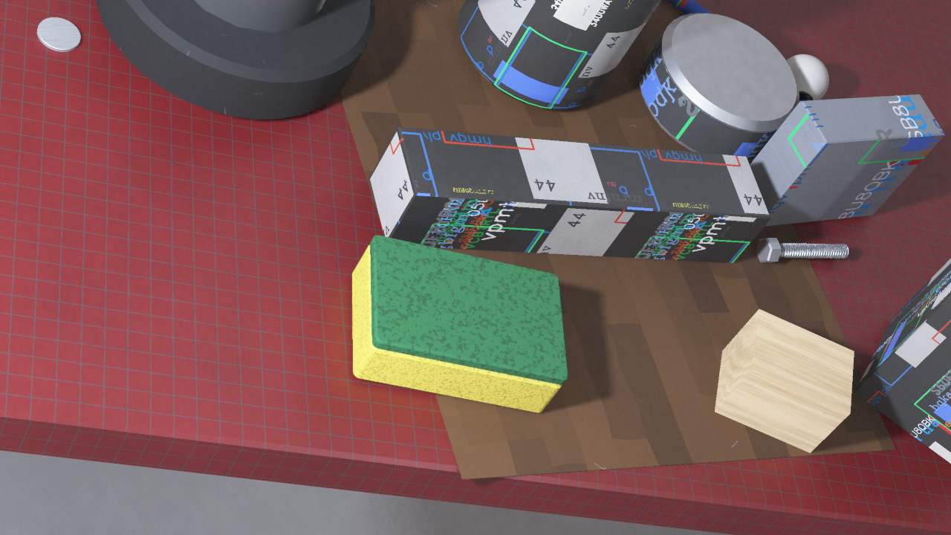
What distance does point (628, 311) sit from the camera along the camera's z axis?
2.978ft

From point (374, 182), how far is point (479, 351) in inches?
4.64

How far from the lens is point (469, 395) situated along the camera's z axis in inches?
32.66

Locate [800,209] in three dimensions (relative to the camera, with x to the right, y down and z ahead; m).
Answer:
(0.174, -0.031, 0.985)

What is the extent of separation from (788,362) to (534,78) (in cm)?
19.8

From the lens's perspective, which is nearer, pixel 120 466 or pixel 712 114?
pixel 712 114

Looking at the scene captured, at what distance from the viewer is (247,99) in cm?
86.7

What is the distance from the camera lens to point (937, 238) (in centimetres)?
103.9

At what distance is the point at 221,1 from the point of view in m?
0.859

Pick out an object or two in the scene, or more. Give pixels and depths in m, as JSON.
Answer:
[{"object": "can", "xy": [718, 85], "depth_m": 0.984}, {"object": "box", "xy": [842, 156], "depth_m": 0.950}]

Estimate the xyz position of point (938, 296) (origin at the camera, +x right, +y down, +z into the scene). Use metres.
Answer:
(0.227, 0.014, 0.903)

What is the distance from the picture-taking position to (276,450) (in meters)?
0.780

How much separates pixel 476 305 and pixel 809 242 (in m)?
0.246

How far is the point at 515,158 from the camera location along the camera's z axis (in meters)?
0.881

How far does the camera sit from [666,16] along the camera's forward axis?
41.76 inches

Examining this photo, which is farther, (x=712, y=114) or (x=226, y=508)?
(x=226, y=508)

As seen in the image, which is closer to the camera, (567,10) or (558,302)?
(558,302)

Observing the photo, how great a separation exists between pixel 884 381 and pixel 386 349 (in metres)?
0.274
